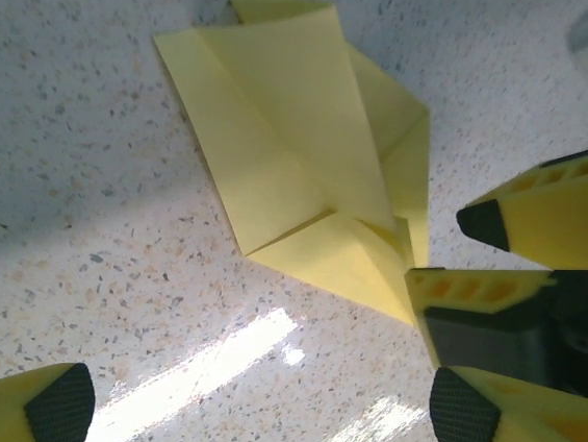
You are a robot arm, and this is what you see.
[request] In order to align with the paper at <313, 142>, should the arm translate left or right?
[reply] Right
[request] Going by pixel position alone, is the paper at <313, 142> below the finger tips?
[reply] No
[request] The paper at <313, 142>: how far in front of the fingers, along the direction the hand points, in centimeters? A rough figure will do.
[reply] 11 cm
